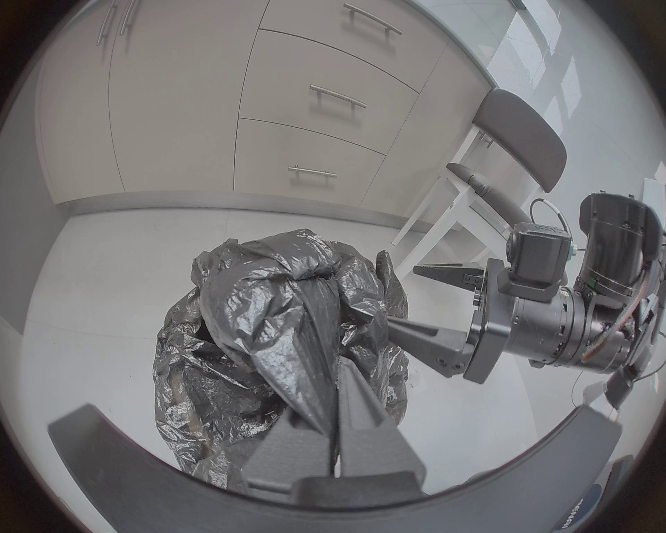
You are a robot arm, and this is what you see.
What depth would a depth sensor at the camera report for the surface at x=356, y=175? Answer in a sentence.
That's 563 millimetres.
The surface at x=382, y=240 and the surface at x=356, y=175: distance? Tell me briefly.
Roughly 344 millimetres.
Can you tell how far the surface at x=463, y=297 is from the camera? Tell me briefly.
787 millimetres, roughly.
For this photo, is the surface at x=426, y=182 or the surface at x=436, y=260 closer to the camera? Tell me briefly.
the surface at x=426, y=182
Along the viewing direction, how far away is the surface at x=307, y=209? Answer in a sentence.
I'd say 703 millimetres.
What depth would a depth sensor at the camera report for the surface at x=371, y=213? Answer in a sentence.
Its depth is about 790 millimetres.
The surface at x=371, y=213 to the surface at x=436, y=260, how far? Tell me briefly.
Just about 444 millimetres.
